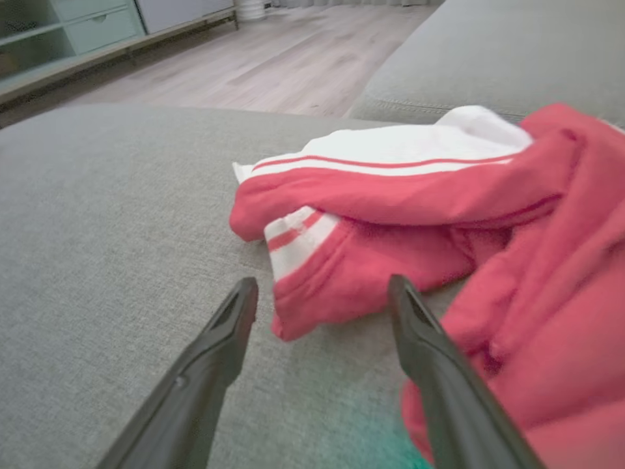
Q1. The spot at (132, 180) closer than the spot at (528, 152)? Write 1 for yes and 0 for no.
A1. 0

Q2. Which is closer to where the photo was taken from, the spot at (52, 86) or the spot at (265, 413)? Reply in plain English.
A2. Of the spot at (52, 86) and the spot at (265, 413), the shallower in depth is the spot at (265, 413).

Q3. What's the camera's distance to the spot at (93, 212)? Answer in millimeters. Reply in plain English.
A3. The depth of the spot at (93, 212) is 210 mm.

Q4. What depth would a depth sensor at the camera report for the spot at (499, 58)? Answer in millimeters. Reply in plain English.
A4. The spot at (499, 58) has a depth from the camera of 444 mm.

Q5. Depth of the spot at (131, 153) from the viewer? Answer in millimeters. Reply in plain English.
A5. In this image, the depth of the spot at (131, 153) is roughly 276 mm.

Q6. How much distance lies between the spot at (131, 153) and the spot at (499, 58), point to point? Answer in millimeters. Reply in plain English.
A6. As the crow flies, the spot at (131, 153) to the spot at (499, 58) is 472 mm.

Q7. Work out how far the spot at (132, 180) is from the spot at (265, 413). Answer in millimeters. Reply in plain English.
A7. distance from the spot at (132, 180) to the spot at (265, 413) is roughly 201 mm

